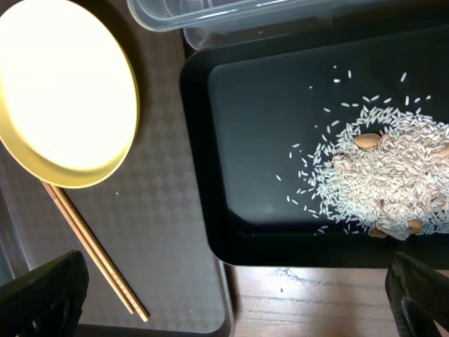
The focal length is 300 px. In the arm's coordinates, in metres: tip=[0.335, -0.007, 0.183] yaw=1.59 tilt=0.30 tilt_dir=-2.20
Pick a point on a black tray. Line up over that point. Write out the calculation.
Black tray: pixel (253, 107)
Where the gripper would land: (286, 155)
Offset right in the image: about -0.030 m
Offset up in the image: about 0.043 m
Image right, in the arm's axes = (cos(yaw), sin(yaw)) = (cos(1.59), sin(1.59)) = (-0.019, 1.000)
Image up, in the arm's axes = (-sin(yaw), cos(yaw)) = (-1.000, -0.019)
Move = offset right * image right + offset up * image up = -0.030 * (-0.019, 1.000) + 0.043 * (-1.000, -0.019) = (-0.042, -0.031) m
Goal = tip + move = (0.335, -0.007) + (-0.042, -0.031) = (0.293, -0.038) m
Length of the move = sqrt((-0.042)^2 + (-0.031)^2) = 0.052 m
Already lined up (within 0.02 m)? 0.052 >= 0.02, so no
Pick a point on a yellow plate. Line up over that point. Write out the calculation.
Yellow plate: pixel (60, 88)
Where the gripper would land: (286, 155)
Offset right in the image: about -0.236 m
Offset up in the image: about 0.061 m
Image right, in the arm's axes = (cos(yaw), sin(yaw)) = (cos(1.59), sin(1.59)) = (-0.019, 1.000)
Image up, in the arm's axes = (-sin(yaw), cos(yaw)) = (-1.000, -0.019)
Move = offset right * image right + offset up * image up = -0.236 * (-0.019, 1.000) + 0.061 * (-1.000, -0.019) = (-0.057, -0.237) m
Goal = tip + move = (0.335, -0.007) + (-0.057, -0.237) = (0.278, -0.244) m
Length of the move = sqrt((-0.057)^2 + (-0.237)^2) = 0.244 m
Already lined up (within 0.02 m)? 0.244 >= 0.02, so no
